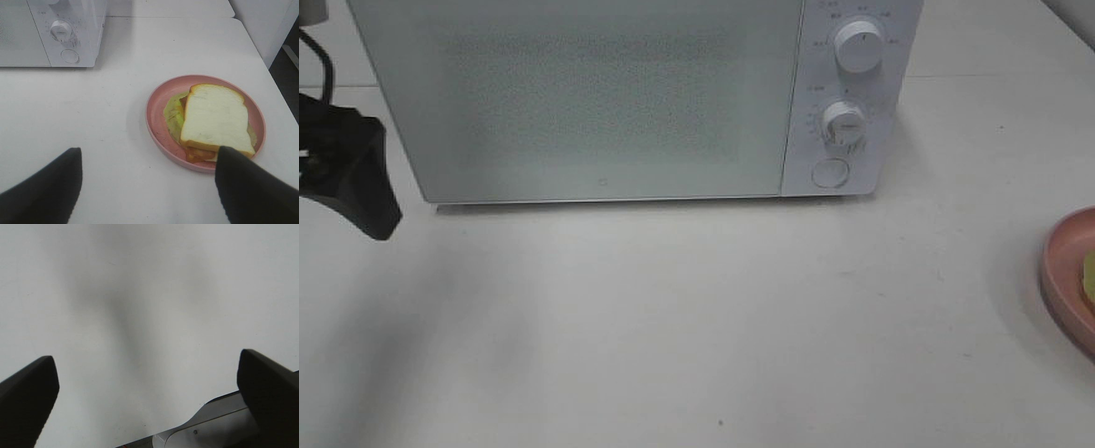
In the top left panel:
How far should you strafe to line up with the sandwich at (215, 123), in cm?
11.0 centimetres right

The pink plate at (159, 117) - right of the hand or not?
yes

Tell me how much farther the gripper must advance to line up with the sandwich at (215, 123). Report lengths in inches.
roughly 9.2 inches

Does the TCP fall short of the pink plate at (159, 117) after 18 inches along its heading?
no

